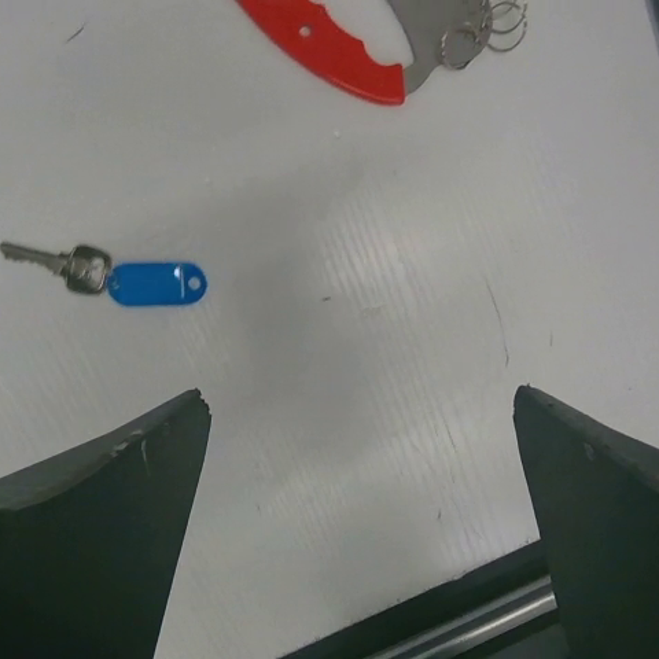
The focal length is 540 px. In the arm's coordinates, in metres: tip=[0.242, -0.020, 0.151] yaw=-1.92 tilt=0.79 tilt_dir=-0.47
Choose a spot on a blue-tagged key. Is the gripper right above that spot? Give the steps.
Blue-tagged key: pixel (136, 284)
Spot straight below the gripper: (334, 344)
Error right in the picture ≈ -0.099 m
Error up in the picture ≈ 0.032 m
Picture right, in the arm's axes = (cos(yaw), sin(yaw)) = (cos(-1.92), sin(-1.92)) = (-0.342, -0.940)
Picture up, in the arm's axes = (-sin(yaw), cos(yaw)) = (0.940, -0.342)
Move = error right × picture right + error up × picture up = -0.099 × (-0.342, -0.940) + 0.032 × (0.940, -0.342) = (0.064, 0.082) m
Target = tip + move = (0.242, -0.020) + (0.064, 0.082) = (0.306, 0.062) m
Distance to move = √(0.064² + 0.082²) = 0.104 m
Lined up (within 0.02 m)? 0.104 ≥ 0.02, so no
